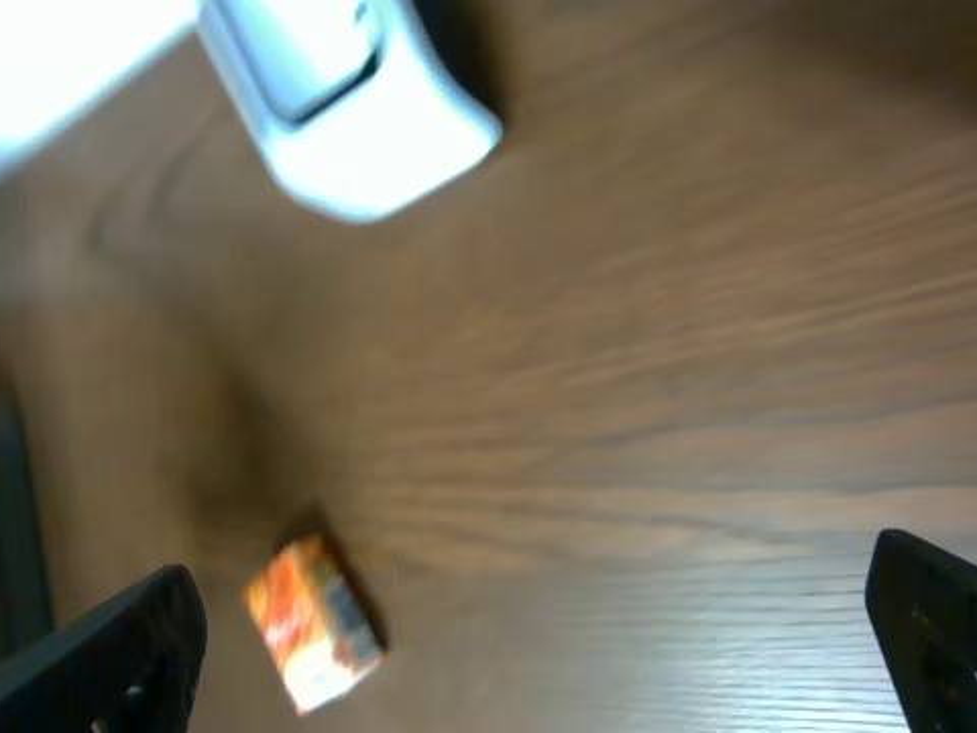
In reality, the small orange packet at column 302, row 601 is 5.2 cm wide.
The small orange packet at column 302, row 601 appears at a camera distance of 33.7 cm.
